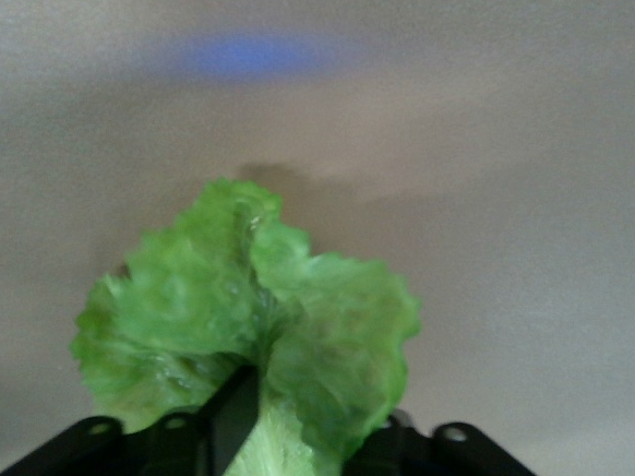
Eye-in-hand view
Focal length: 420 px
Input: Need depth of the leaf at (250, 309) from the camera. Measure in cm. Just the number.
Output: 11.7
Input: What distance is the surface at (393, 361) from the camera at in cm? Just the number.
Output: 10.7
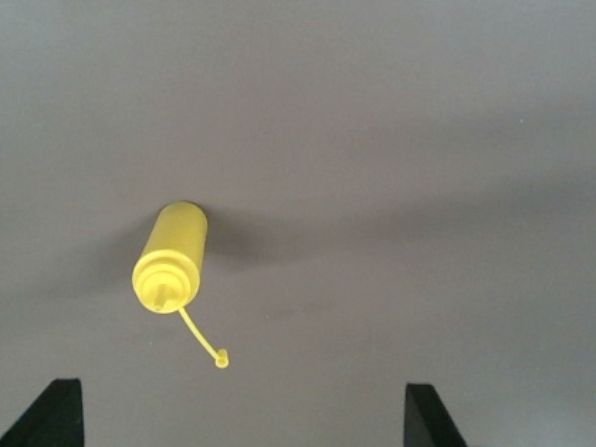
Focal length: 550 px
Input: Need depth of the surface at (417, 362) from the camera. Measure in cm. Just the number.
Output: 59.8
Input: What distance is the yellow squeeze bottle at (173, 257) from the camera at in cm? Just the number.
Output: 40.3
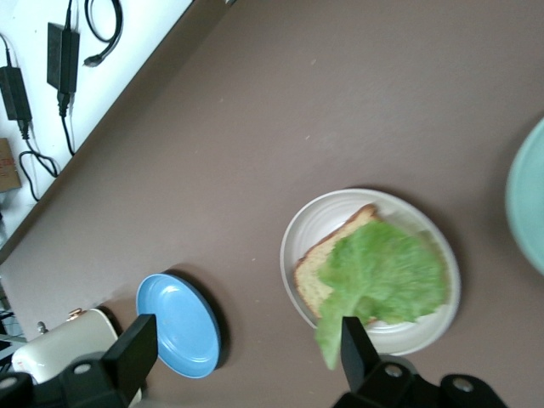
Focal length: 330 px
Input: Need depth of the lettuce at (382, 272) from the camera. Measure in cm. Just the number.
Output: 33.2
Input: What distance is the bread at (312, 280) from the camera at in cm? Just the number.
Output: 39.5
